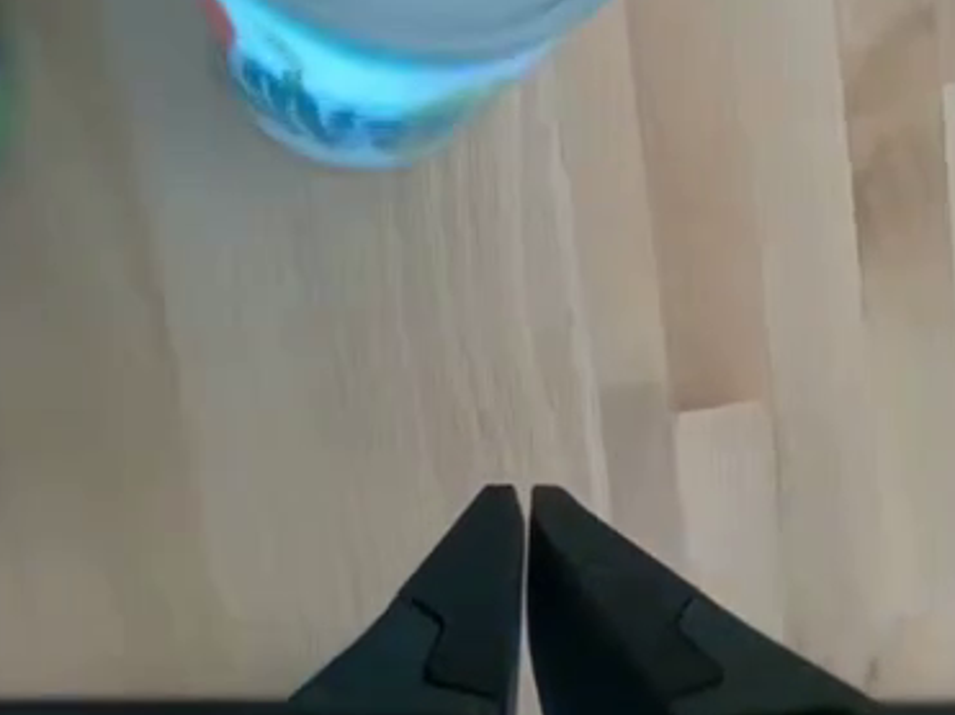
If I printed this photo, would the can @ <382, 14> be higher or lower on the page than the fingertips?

higher

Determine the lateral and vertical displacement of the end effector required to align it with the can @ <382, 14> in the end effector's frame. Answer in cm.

1.9 centimetres to the left, 6.1 centimetres up

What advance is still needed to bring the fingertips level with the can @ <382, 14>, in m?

0.006 metres

